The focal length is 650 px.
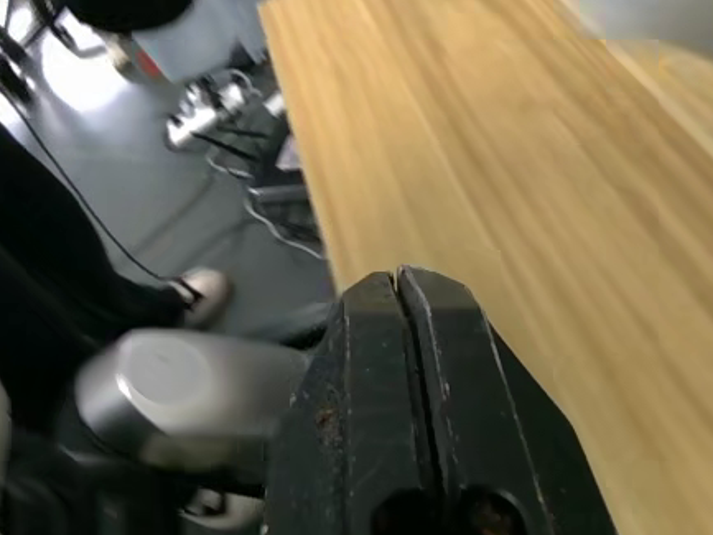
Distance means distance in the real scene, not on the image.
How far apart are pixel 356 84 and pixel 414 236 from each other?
163 millimetres

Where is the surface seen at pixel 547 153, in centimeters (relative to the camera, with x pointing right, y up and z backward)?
(12.0, 7.1, -40.1)

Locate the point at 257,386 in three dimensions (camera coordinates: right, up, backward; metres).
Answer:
(-0.071, -0.085, -0.470)

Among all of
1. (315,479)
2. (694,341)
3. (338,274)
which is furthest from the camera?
(338,274)

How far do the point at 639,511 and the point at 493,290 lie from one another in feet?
0.423

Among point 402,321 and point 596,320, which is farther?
point 596,320

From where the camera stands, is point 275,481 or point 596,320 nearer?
point 275,481

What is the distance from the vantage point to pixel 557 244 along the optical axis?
0.366 m

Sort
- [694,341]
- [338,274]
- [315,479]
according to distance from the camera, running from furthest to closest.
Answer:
1. [338,274]
2. [694,341]
3. [315,479]

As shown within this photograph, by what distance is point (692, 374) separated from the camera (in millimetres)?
308

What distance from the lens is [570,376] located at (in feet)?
1.066

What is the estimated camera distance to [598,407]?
1.029ft

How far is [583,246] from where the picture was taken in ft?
1.182

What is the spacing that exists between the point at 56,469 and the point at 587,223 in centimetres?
32.1

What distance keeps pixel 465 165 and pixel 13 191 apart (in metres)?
0.671

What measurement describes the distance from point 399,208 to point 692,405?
0.655 feet

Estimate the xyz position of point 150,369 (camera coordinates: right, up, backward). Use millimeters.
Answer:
(-135, -67, -426)

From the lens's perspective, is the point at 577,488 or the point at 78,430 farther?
the point at 78,430

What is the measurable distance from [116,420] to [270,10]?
0.409m

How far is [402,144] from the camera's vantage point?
1.469ft

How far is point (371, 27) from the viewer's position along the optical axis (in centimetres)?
53.7

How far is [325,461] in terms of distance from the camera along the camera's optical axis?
64 mm

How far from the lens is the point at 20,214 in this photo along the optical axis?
0.850 meters
